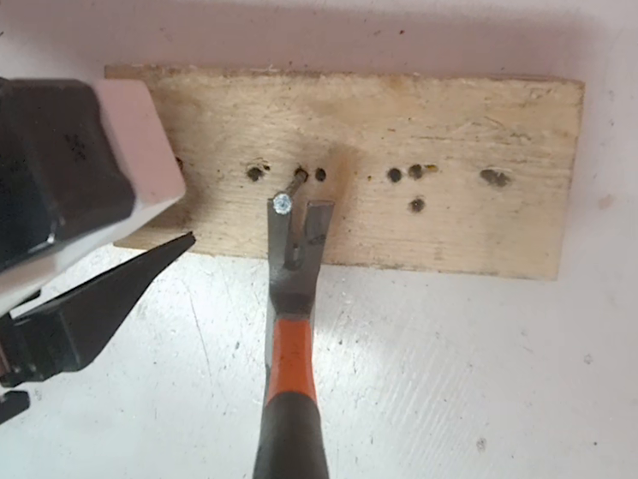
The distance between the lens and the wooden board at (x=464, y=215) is 24.8 centimetres.
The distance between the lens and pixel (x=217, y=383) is 32.9 centimetres.
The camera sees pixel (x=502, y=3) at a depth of 25.8 centimetres.
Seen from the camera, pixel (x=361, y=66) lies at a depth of 27.1 centimetres.
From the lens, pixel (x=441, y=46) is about 26.5 centimetres away.
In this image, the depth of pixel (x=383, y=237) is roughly 25.4 centimetres.
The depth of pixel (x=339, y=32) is 26.8 centimetres.
